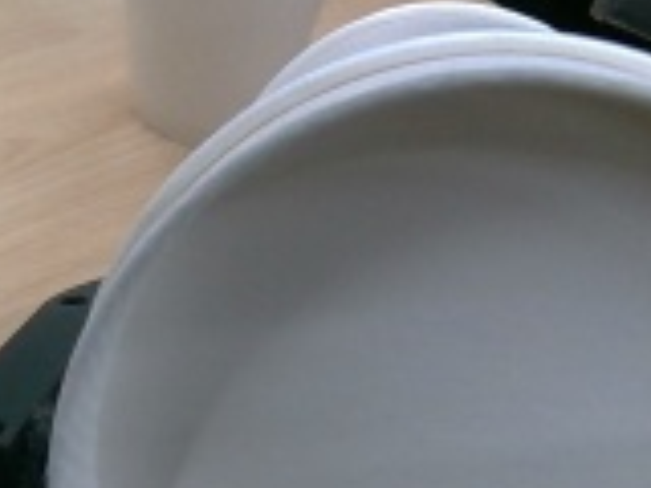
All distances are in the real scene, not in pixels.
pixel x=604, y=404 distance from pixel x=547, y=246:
1.7cm
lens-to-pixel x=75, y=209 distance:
30.9cm
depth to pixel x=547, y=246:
8.0cm
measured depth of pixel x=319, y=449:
8.5cm
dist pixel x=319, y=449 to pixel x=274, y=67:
26.3cm
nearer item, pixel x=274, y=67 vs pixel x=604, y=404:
pixel x=604, y=404
